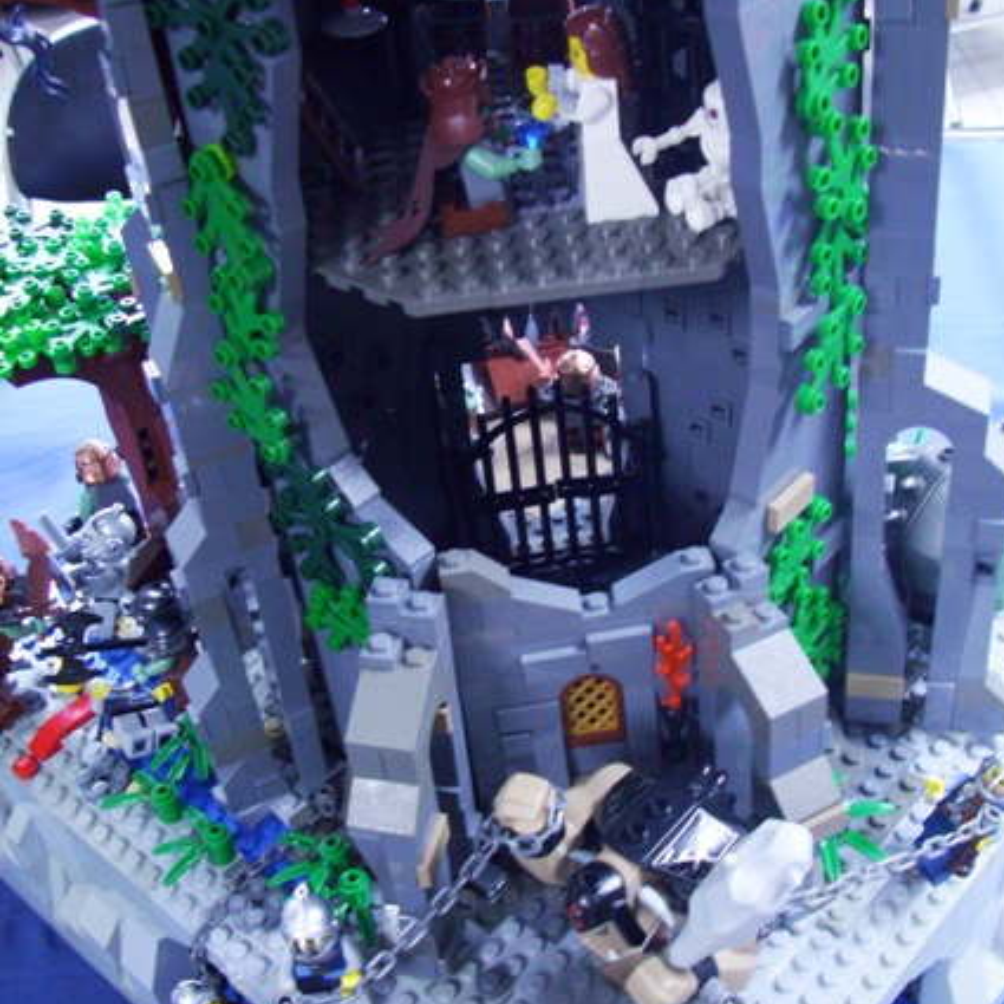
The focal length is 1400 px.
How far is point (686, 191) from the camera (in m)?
0.290
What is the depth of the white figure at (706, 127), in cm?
30.2
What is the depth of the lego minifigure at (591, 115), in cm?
30.5
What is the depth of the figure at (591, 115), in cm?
30.5
